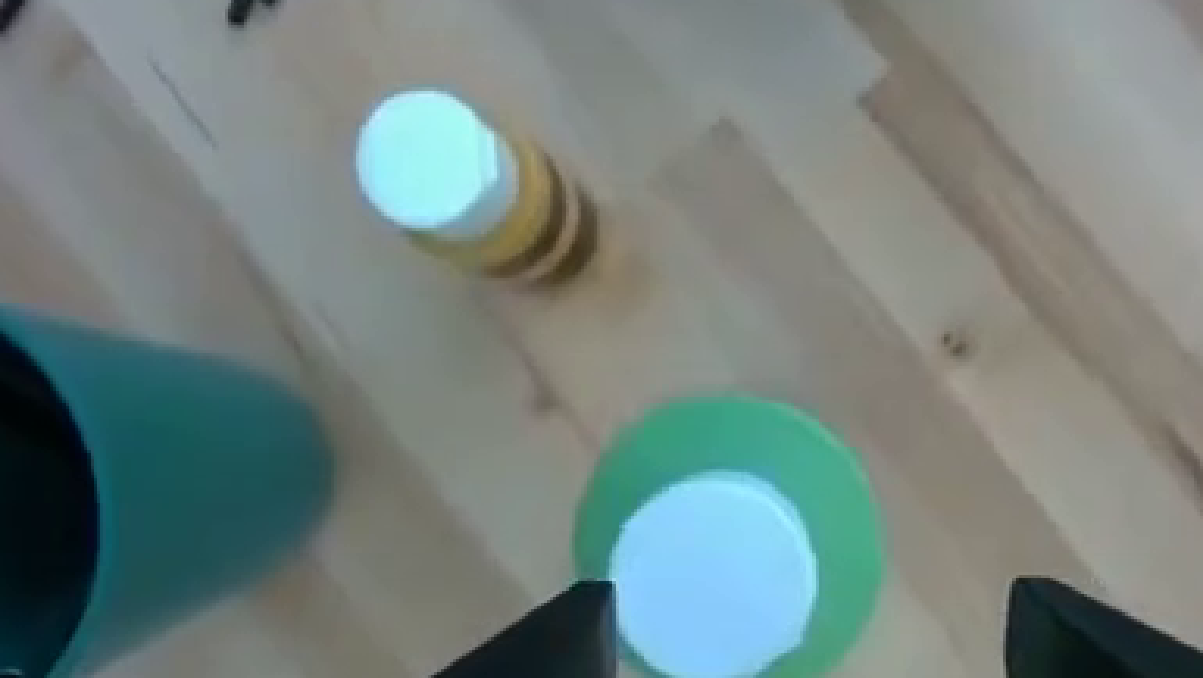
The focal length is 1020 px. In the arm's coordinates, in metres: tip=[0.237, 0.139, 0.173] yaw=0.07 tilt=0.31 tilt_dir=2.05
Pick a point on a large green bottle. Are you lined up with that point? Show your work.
Large green bottle: at (720, 579)
Going straight down, the gripper lands at: (847, 557)
Gap right in the image ~ -0.016 m
Gap up in the image ~ 0.000 m
Image right, in the arm's axes = (cos(yaw), sin(yaw)) = (cos(0.07), sin(0.07)) = (0.998, 0.070)
Image up, in the arm's axes = (-sin(yaw), cos(yaw)) = (-0.070, 0.998)
Move = gap right * image right + gap up * image up = -0.016 * (0.998, 0.070) + 0.000 * (-0.070, 0.998) = (-0.016, -0.001) m
New position = tip + move = (0.237, 0.139) + (-0.016, -0.001) = (0.221, 0.138) m
Distance to move = sqrt((-0.016)**2 + (-0.001)**2) = 0.016 m
Lined up (within 0.02 m)? 0.016 < 0.02, so yes
